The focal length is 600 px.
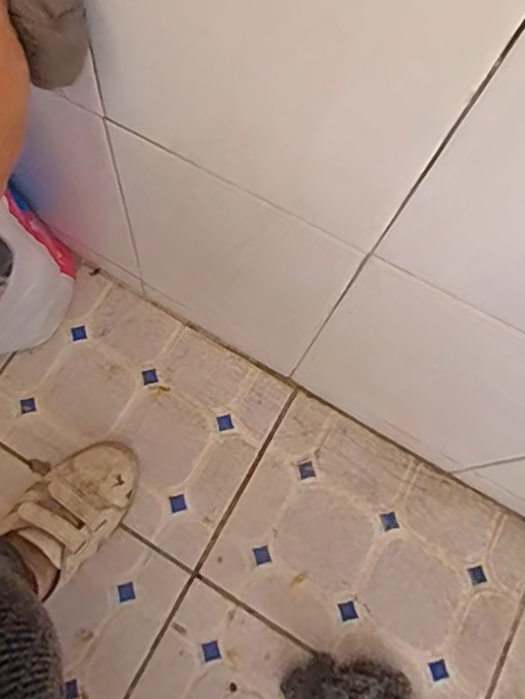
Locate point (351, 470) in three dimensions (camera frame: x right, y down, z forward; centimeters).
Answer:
(9.5, 13.0, 69.5)

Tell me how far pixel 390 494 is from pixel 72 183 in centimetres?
50.5

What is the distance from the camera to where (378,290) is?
67.2 centimetres

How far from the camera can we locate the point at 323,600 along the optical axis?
66.2cm

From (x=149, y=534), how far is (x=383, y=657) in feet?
0.862

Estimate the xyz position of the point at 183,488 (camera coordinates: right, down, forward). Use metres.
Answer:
(-0.088, 0.150, 0.672)

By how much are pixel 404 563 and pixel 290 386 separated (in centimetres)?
21.7

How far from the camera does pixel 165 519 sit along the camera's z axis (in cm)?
66.1

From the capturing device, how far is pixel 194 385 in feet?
2.295

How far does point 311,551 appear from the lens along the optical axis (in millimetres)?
672

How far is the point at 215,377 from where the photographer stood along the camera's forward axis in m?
0.704

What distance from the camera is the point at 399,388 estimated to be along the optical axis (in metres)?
0.688

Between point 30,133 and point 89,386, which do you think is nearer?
point 30,133

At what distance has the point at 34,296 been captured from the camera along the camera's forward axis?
59.6 centimetres

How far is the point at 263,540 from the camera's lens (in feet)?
2.188

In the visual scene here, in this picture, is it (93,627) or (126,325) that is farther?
(126,325)

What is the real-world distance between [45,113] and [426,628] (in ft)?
2.171

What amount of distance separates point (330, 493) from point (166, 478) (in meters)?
0.180

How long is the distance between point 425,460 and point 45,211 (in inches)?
20.50

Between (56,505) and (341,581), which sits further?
(341,581)

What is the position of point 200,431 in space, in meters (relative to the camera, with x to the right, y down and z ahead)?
(-0.072, 0.091, 0.688)
